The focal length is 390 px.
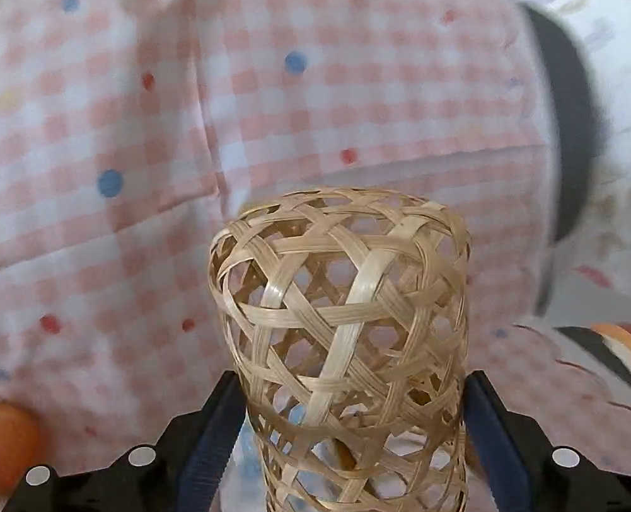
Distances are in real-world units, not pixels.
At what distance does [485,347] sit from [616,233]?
34.7 cm

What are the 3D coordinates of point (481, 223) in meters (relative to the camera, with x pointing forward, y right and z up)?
(0.308, 0.140, 0.029)

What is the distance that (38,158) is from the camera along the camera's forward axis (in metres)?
0.173

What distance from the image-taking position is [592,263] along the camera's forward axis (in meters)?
0.520

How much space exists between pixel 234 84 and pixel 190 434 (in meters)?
0.195

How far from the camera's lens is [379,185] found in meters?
0.262

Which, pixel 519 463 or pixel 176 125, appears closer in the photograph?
pixel 519 463

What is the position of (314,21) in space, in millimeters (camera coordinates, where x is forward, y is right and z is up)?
(225, -4, 156)

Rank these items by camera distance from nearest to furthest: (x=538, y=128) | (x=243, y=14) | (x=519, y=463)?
1. (x=519, y=463)
2. (x=243, y=14)
3. (x=538, y=128)

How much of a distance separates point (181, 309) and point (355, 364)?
18.3 centimetres

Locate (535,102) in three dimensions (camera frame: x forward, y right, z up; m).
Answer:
(0.293, 0.195, 0.144)

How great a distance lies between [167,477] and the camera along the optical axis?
0.224 ft

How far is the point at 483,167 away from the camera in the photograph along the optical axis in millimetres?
290

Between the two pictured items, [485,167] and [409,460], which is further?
[485,167]

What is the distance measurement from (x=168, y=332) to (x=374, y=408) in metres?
0.189

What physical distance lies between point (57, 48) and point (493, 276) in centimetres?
38.6

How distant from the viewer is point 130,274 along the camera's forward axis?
21.0 centimetres

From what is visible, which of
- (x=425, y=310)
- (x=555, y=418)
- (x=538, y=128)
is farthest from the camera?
(x=538, y=128)

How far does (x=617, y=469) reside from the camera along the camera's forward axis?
194mm

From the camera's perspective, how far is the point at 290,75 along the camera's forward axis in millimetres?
224

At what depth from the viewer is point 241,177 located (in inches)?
8.91

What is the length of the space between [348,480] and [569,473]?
0.059 m

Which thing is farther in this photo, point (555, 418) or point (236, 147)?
point (555, 418)
